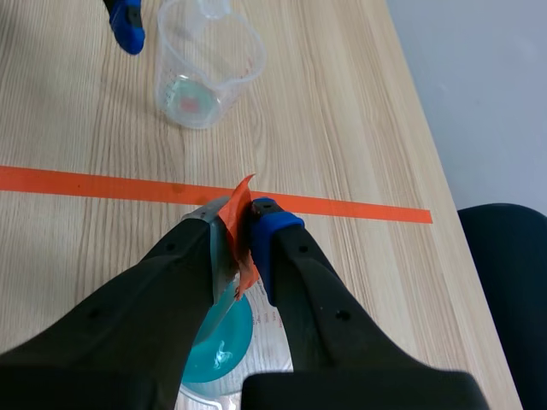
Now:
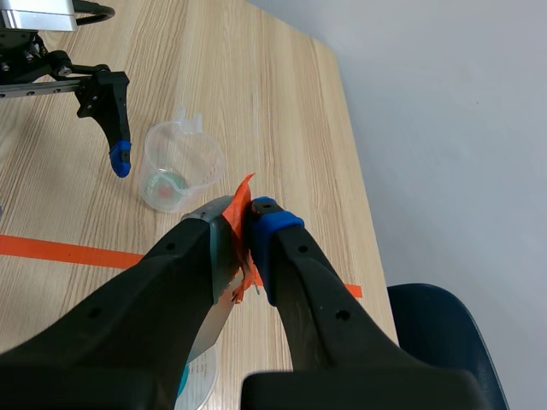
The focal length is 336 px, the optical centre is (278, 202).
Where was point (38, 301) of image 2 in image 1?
[47, 246]
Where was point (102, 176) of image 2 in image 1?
[107, 86]
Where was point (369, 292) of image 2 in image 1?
[439, 217]
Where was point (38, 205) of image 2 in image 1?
[28, 124]
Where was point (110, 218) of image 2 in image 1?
[125, 138]
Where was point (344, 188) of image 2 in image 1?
[397, 99]
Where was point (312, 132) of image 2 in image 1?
[352, 34]
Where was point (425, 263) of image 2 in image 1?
[468, 191]
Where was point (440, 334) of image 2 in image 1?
[526, 260]
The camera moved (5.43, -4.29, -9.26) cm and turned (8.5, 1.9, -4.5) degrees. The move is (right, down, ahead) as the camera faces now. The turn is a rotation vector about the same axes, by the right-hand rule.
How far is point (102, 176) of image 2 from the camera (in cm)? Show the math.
Match in image 1: (107, 86)
Lens distortion: small
Without the rotation = (107, 86) rotated by (-8.5, -1.9, 4.5) degrees = (108, 125)
Shift in y = 125 − 176 = -51 px
Pixels from centre = 125 − 202 = -77 px
Depth = (focal length × move down − pixels from centre × move ahead) / shift = (336 × (-4.29) − (-77) × (-9.26)) / (-51) = (-1441.44 − 713.02) / (-51) = -2154.46 / (-51) = 42.2 cm
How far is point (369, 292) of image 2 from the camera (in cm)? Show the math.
Match in image 1: (439, 217)
Lens distortion: small
Without the rotation = (439, 217) rotated by (-8.5, -1.9, 4.5) degrees = (425, 279)
Shift in x = 425 − 369 = 56 px
Pixels from centre = 425 − 278 = 147 px
Depth = (focal length × move right − pixels from centre × move ahead) / shift = (336 × 5.43 − 147 × (-9.26)) / 56 = (1824.48 − (-1361.22)) / 56 = 3185.7 / 56 = 56.9 cm
